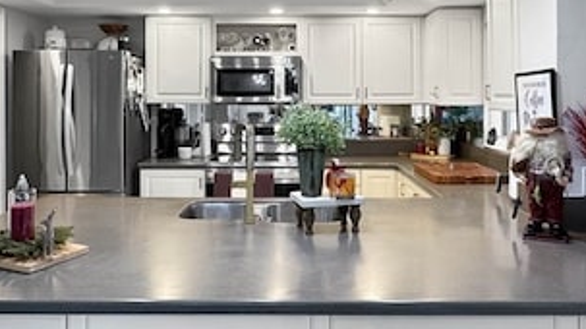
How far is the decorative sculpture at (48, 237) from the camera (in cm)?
255.1
